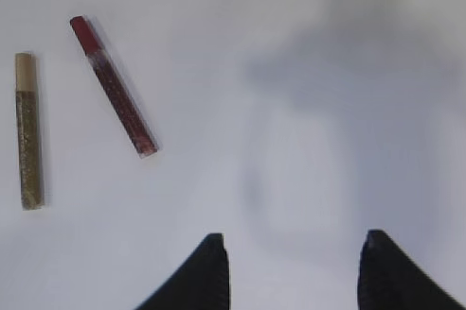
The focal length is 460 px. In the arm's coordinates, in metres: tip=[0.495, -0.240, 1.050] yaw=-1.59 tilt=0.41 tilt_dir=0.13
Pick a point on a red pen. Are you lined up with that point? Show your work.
Red pen: at (115, 85)
Spot straight below the gripper: (305, 171)
Error right in the image ≈ -0.155 m
Error up in the image ≈ 0.072 m
Image right, in the arm's axes = (cos(yaw), sin(yaw)) = (cos(-1.59), sin(-1.59)) = (-0.019, -1.000)
Image up, in the arm's axes = (-sin(yaw), cos(yaw)) = (1.000, -0.019)
Move = error right * image right + error up * image up = -0.155 * (-0.019, -1.000) + 0.072 * (1.000, -0.019) = (0.075, 0.154) m
Goal = tip + move = (0.495, -0.240) + (0.075, 0.154) = (0.570, -0.086) m
Length of the move = sqrt(0.075^2 + 0.154^2) = 0.171 m
Lined up (within 0.02 m)? 0.171 >= 0.02, so no
